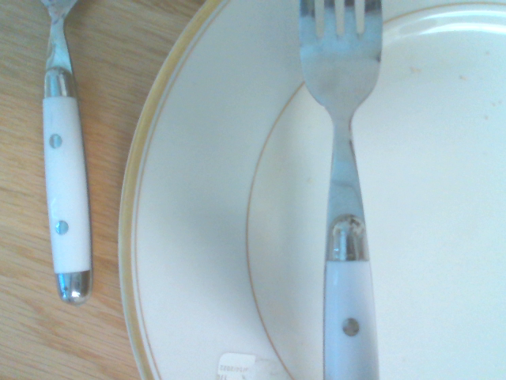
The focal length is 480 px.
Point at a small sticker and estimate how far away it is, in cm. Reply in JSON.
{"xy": [237, 366], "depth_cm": 18.6}
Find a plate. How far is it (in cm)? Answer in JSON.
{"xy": [190, 198], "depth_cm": 17.8}
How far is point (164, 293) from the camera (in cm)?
17.9
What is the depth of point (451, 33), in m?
0.187
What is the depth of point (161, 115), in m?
0.173
